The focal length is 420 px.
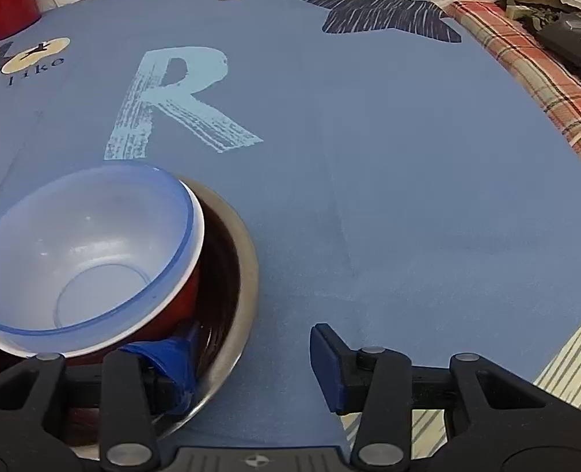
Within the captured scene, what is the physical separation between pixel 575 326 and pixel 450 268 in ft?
0.25

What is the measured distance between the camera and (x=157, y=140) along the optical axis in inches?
11.93

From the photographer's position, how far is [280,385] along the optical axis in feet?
0.58

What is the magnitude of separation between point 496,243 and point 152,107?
28.0 centimetres

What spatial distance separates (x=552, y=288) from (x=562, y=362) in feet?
0.14

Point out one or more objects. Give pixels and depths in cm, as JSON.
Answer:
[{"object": "steel bowl", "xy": [242, 253], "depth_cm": 16.1}, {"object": "red bowl", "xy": [179, 305], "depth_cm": 13.2}, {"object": "translucent blue bowl", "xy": [81, 253], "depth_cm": 18.3}, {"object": "bench", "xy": [403, 172], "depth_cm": 26.4}]

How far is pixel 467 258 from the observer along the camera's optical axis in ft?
0.71

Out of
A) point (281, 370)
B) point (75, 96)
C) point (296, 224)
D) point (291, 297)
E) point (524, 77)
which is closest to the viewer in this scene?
point (281, 370)

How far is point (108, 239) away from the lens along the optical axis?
18.5 cm

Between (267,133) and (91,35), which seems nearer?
(267,133)

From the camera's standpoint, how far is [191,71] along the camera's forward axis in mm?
379

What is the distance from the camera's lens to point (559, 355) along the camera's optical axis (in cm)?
17.4

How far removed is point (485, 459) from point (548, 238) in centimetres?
21.1

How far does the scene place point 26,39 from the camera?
0.55 m

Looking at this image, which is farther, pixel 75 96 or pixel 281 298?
pixel 75 96

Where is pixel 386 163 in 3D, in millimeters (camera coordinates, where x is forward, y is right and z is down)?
(271, 62, -47)

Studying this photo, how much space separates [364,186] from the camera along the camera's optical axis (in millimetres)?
257

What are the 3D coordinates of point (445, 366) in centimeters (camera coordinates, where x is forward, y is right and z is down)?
(17.7, 7.0, 5.8)
